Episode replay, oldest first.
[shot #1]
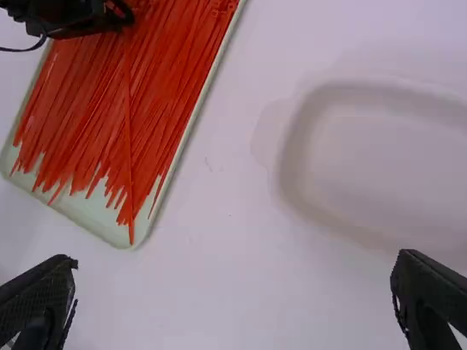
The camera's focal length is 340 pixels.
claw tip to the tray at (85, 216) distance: 36 cm
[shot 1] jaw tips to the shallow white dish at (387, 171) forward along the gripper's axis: 19 cm
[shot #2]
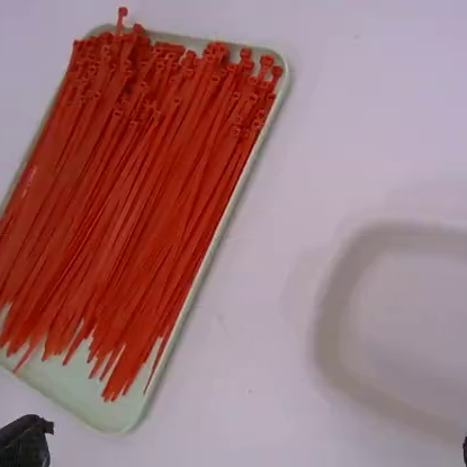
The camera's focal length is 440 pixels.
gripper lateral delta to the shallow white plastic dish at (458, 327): 14 cm right
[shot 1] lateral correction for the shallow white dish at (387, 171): Right
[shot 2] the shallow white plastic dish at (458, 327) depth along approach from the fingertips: 19 cm
